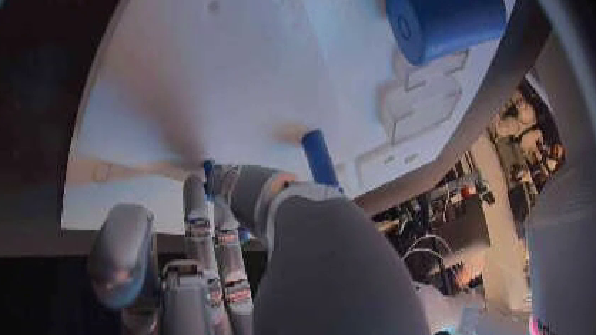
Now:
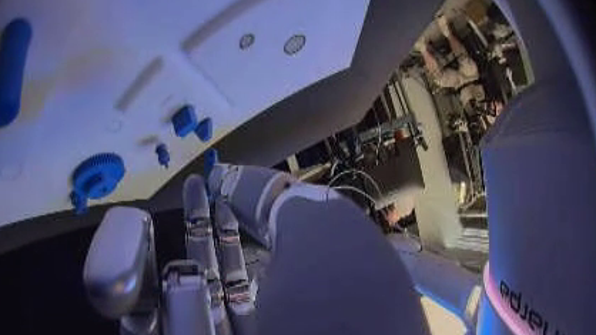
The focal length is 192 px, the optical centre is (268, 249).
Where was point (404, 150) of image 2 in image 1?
[470, 207]
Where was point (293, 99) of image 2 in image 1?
[393, 180]
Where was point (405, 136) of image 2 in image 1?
[471, 192]
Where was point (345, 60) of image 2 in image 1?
[433, 155]
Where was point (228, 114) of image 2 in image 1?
[354, 191]
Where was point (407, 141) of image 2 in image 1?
[473, 198]
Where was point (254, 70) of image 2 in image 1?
[383, 169]
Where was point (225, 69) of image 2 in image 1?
[370, 169]
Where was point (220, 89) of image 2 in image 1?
[360, 179]
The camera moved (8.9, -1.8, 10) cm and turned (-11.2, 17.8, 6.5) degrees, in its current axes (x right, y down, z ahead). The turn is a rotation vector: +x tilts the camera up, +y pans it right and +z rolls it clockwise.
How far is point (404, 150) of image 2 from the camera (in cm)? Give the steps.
Same point in image 1: (470, 207)
Lens distortion: too large to triangulate
Estimated depth ≈ 118.1 cm
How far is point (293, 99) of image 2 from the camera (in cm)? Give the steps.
Same point in image 1: (393, 180)
Lens distortion: too large to triangulate
Estimated depth ≈ 25.8 cm
